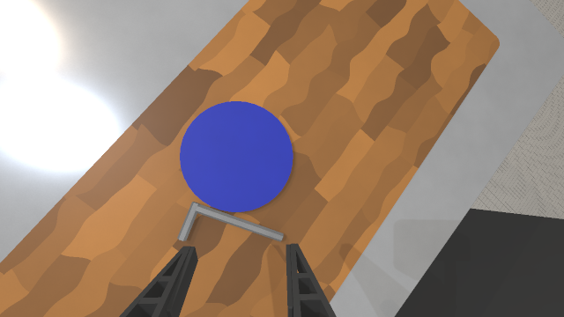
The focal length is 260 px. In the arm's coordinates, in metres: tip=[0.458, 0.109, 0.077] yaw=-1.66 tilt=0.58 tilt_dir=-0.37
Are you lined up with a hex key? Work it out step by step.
Hex key: at (224, 218)
Where the gripper would land: (238, 226)
Error right in the image: about -0.011 m
Error up in the image: about 0.007 m
Image right, in the arm's axes = (cos(yaw), sin(yaw)) = (cos(-1.66), sin(-1.66)) = (-0.089, -0.996)
Image up, in the arm's axes = (-sin(yaw), cos(yaw)) = (0.996, -0.089)
Move = error right * image right + error up * image up = -0.011 * (-0.089, -0.996) + 0.007 * (0.996, -0.089) = (0.008, 0.010) m
New position = tip + move = (0.458, 0.109) + (0.008, 0.010) = (0.466, 0.119) m
Distance to move = sqrt(0.008^2 + 0.010^2) = 0.013 m
Lined up (within 0.02 m)? 0.013 < 0.02, so yes
